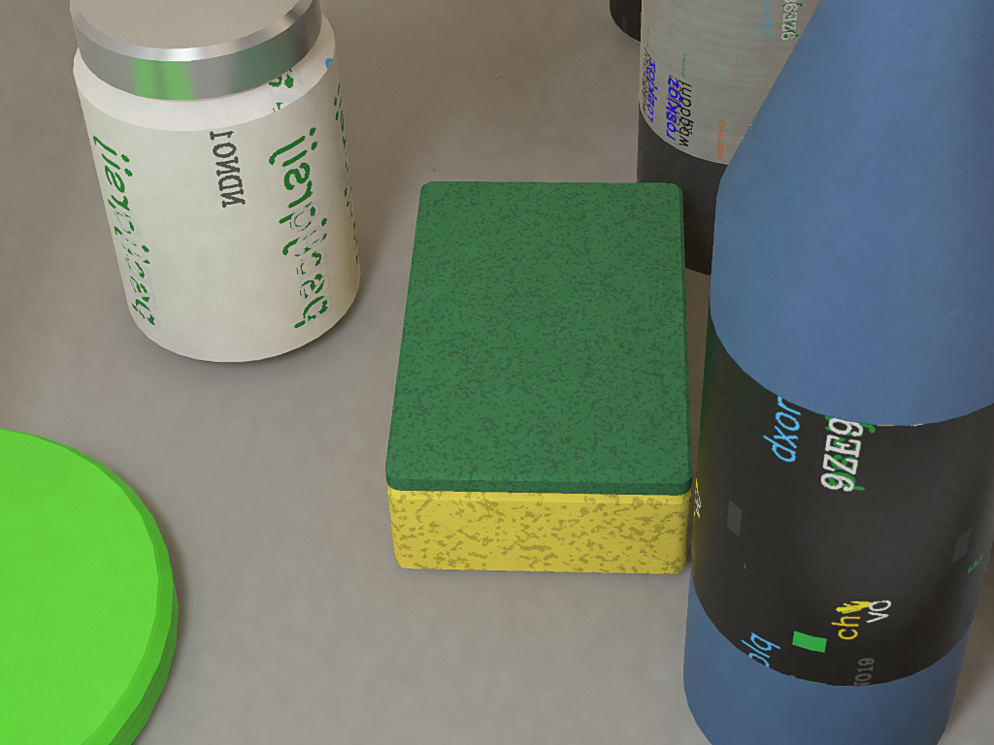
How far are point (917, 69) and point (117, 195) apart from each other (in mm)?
240

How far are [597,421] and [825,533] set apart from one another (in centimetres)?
10.0

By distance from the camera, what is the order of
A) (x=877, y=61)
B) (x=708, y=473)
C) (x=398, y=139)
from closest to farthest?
(x=877, y=61)
(x=708, y=473)
(x=398, y=139)

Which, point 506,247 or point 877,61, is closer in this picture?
point 877,61

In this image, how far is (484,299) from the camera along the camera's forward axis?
45.2 cm

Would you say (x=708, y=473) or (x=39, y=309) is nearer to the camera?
(x=708, y=473)

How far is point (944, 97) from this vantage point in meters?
0.28

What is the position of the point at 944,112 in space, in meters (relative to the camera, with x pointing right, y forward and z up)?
(0.068, 0.276, 0.040)

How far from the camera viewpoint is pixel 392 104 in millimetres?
570

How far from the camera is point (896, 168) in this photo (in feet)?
0.92

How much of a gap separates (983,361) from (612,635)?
146mm

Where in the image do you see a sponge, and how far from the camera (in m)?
[544, 381], 0.430 m

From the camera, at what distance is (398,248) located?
1.707ft

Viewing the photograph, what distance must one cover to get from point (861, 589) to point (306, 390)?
7.43 inches

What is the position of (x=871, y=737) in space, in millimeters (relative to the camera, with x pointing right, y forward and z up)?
(77, 373, -76)

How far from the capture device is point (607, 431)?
0.42m

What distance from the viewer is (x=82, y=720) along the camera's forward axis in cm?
39.1

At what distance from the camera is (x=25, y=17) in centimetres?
61.2
